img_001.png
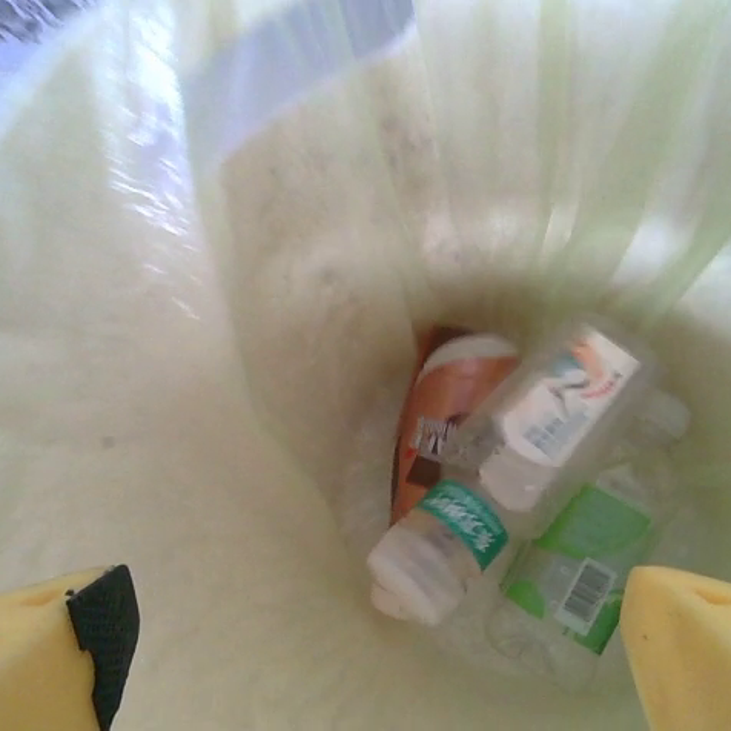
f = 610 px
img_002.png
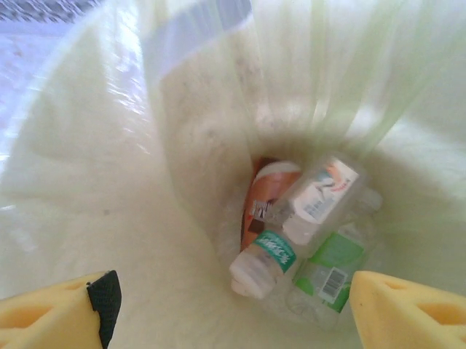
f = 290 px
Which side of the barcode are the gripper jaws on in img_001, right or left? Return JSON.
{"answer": "left"}

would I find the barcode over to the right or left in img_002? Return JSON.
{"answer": "right"}

